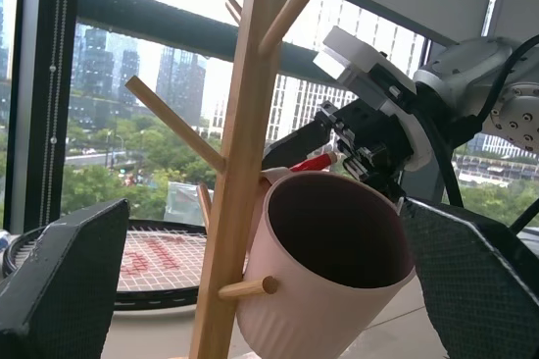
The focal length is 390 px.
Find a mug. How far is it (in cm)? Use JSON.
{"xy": [322, 291], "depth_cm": 16.3}
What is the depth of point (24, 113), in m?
0.631
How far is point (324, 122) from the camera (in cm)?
26.8
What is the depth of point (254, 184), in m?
0.212
